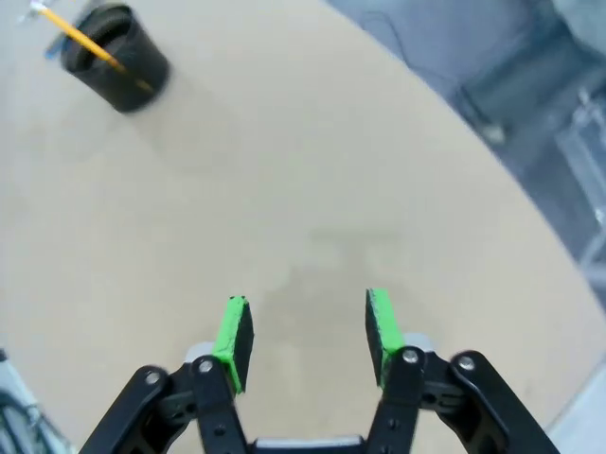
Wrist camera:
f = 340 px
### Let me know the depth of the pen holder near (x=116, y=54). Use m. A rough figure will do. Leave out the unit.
0.23

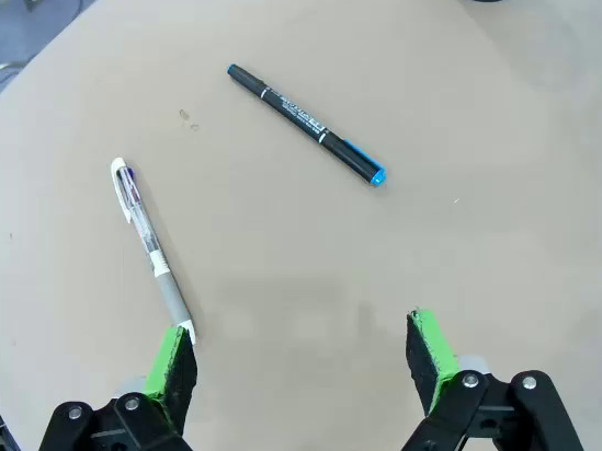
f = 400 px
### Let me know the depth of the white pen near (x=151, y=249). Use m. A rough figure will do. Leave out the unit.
0.26

